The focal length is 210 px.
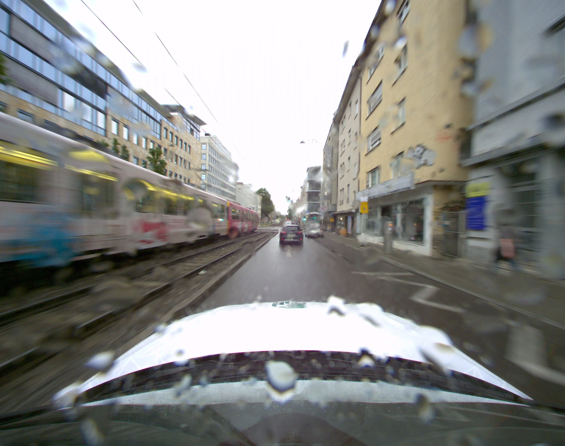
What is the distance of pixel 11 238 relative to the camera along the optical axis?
158 inches

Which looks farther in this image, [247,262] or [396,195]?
[396,195]

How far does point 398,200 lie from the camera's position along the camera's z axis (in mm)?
12008

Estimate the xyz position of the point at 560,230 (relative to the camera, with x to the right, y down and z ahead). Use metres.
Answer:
(6.51, 0.19, 5.02)

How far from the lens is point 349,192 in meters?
22.6

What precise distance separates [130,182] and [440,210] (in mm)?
12132

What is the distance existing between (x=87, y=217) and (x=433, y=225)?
12.2 meters

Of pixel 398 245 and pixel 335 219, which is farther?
pixel 335 219

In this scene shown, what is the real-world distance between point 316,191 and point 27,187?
5898cm

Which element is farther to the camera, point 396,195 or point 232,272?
point 396,195

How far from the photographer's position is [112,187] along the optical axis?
248 inches

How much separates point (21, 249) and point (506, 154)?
11.8 metres

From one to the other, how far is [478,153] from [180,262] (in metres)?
11.2

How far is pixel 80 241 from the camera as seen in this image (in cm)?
536

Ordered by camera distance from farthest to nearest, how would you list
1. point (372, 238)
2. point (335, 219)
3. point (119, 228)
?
1. point (335, 219)
2. point (372, 238)
3. point (119, 228)

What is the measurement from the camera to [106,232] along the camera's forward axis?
6.10m

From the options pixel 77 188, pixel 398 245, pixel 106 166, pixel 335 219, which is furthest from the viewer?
pixel 335 219

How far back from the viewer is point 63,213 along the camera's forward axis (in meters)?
4.92

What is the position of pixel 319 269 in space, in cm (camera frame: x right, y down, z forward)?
(109, 160, 711)

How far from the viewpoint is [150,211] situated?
26.1 feet

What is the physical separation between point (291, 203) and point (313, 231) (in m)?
21.0

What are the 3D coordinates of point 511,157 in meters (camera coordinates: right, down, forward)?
(6.33, -1.80, 5.95)

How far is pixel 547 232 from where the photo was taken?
5.11 m
